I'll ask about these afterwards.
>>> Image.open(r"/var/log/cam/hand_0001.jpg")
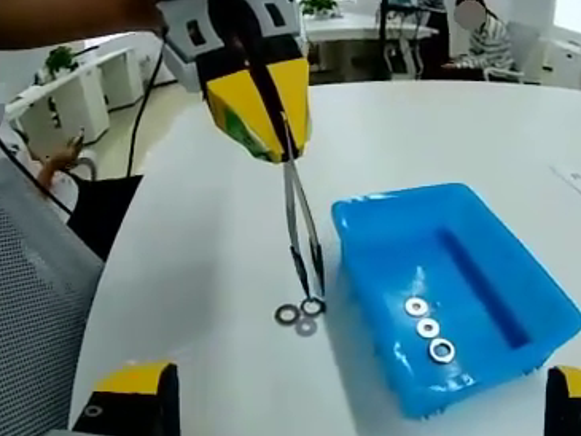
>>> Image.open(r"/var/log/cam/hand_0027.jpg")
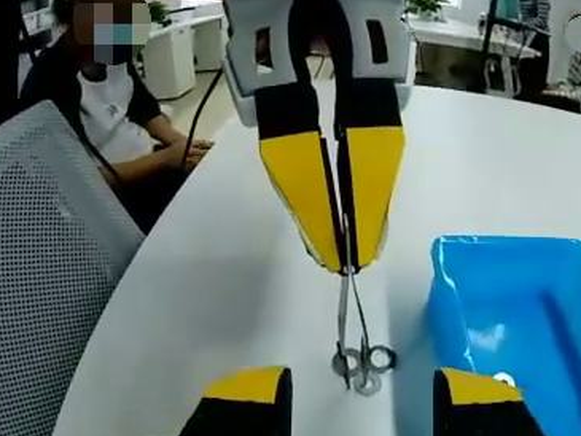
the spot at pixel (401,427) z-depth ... 5.9 inches.
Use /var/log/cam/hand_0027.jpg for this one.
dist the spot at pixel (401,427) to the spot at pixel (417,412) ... 0.5 inches.
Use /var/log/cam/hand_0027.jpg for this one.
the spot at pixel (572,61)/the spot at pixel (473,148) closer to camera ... The spot at pixel (473,148).
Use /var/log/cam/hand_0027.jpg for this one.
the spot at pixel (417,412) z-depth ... 6.1 inches.
